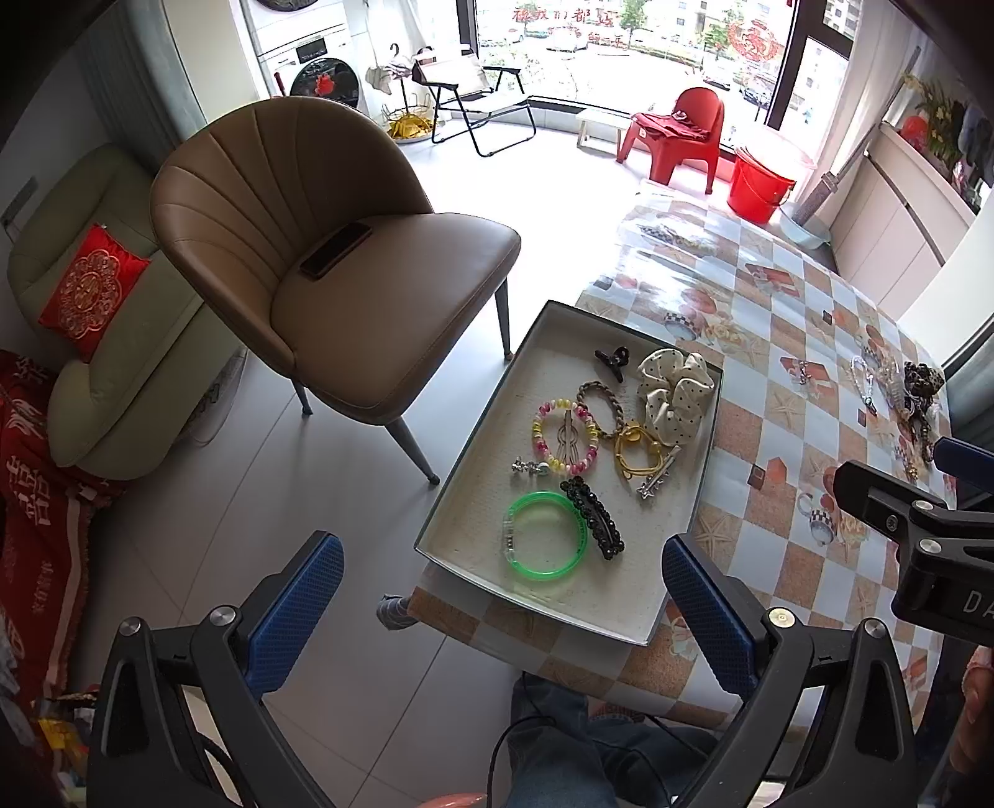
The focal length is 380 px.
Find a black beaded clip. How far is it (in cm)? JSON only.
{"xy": [594, 518], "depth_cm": 31.8}
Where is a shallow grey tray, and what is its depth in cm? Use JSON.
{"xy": [472, 460], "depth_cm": 35.7}
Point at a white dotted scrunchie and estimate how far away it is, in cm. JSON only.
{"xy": [673, 392], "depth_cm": 36.9}
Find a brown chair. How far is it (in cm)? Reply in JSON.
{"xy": [336, 266], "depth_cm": 67.2}
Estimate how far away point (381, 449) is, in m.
0.989
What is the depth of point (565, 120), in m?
1.703
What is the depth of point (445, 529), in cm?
33.6
